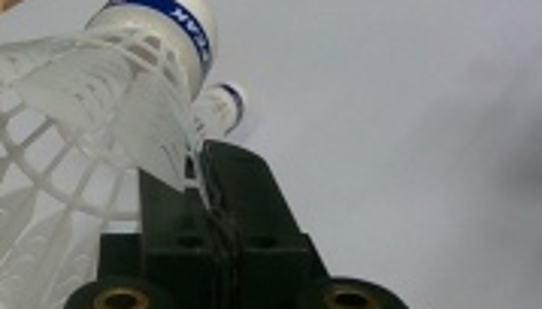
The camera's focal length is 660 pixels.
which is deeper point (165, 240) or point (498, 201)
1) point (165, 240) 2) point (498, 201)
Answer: 2
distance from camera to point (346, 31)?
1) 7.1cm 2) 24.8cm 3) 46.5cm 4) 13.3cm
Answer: 3
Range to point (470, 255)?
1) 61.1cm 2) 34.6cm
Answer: 2
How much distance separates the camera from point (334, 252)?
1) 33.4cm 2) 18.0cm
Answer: 1
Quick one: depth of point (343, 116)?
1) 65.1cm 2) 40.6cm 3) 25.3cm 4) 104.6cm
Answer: 2
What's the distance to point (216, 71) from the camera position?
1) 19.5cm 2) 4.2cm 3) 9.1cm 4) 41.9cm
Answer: 4
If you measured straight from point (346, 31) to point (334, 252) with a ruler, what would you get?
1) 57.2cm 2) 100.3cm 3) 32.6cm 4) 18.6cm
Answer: 4
